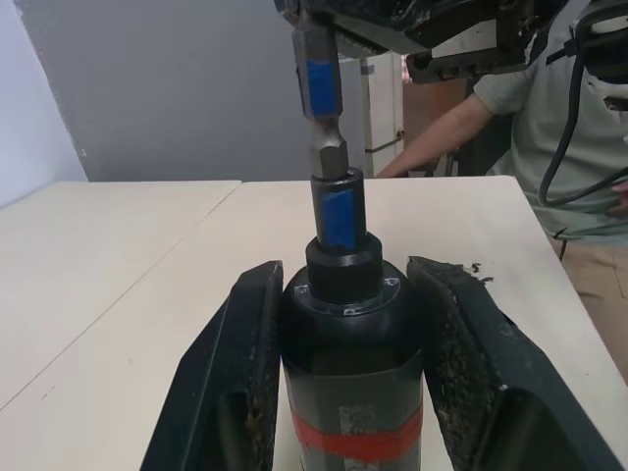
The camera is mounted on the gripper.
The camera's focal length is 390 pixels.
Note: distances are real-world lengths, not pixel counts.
how far apart point (252, 300) and point (522, 293)
Approximately 11.4 inches.
depth of point (216, 340)
Approximately 2.6 inches.
What distance separates point (323, 384) from the camera?
Approximately 3.1 inches.
what's the real distance point (386, 454) to point (323, 384)
Approximately 0.9 inches.
what is distance between point (412, 153) and point (371, 456)
Approximately 35.3 inches.
Find the distance between point (371, 456) and the camera.
Approximately 3.3 inches.
For this image, determine the depth of point (252, 300).
Approximately 2.9 inches.
What is the depth separation between point (386, 454) and point (522, 293), the farther of the two?
Approximately 8.5 inches.
